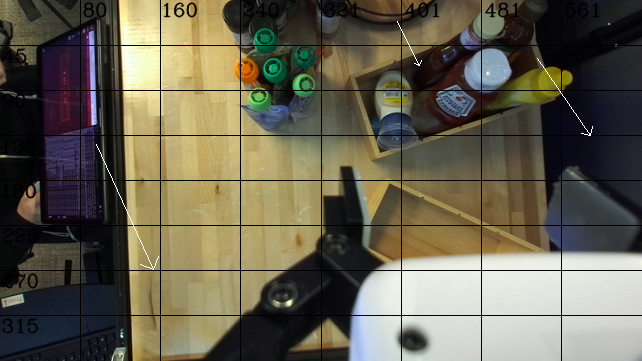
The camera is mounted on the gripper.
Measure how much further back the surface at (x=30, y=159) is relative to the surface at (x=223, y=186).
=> 6.6 inches
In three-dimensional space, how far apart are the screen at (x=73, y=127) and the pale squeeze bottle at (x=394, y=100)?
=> 22.8 inches
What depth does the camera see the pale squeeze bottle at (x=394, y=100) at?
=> 22.3 inches
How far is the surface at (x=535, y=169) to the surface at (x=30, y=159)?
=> 42.0 inches
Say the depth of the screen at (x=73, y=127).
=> 25.4 inches
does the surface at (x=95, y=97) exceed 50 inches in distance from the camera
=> no
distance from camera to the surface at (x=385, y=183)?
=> 23.1 inches
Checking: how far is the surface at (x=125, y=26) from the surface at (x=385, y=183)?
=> 21.2 inches
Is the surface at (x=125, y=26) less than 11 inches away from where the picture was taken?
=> no
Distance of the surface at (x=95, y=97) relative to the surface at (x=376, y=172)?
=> 20.2 inches
